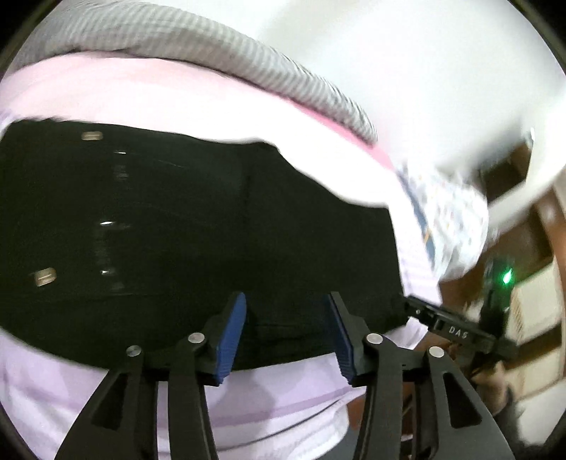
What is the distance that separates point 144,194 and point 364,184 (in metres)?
0.411

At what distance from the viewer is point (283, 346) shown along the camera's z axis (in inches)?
6.43

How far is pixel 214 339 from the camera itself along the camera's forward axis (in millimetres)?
77

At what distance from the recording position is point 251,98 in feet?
1.095

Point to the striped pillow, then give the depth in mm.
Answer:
[219,60], 286 mm

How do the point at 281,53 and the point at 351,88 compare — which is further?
the point at 351,88

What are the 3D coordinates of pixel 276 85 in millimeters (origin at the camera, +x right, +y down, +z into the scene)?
(-15, -320, 374)

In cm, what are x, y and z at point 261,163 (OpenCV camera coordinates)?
(-2.5, -8.7, 23.9)

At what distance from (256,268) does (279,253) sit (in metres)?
0.031

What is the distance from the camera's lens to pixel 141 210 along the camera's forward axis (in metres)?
0.138

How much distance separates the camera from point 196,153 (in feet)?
0.619

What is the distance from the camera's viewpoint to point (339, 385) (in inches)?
6.91

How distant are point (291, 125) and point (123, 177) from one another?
31.5cm

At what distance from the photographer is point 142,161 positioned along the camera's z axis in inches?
5.94

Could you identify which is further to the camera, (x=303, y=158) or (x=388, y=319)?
(x=303, y=158)

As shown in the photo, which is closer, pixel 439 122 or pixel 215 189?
pixel 215 189

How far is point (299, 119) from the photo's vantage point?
399mm

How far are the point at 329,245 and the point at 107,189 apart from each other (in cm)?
23.4
